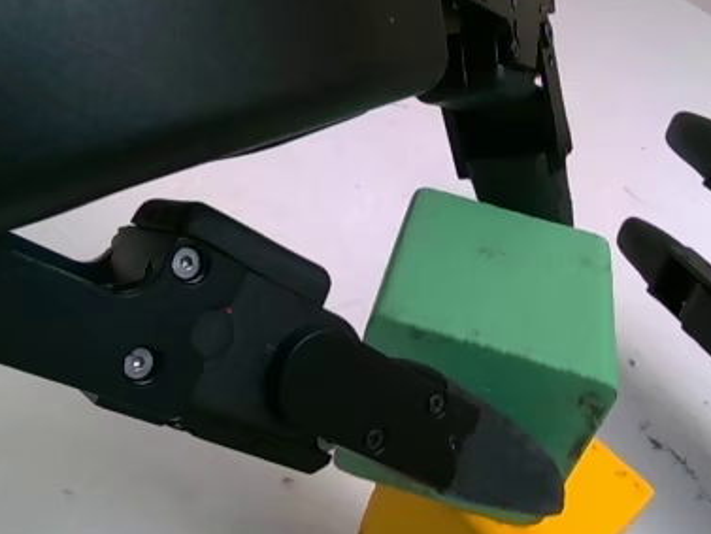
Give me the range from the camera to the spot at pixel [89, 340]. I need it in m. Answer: 0.082 m
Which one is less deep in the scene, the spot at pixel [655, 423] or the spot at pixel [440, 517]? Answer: The spot at pixel [440, 517]
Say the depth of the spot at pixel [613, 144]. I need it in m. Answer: 0.492 m
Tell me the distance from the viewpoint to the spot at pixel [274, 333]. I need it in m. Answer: 0.095 m
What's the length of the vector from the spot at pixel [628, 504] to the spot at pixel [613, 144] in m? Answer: 0.360 m
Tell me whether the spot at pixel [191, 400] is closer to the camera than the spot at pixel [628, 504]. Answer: Yes
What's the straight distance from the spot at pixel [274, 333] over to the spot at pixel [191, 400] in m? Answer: 0.013 m
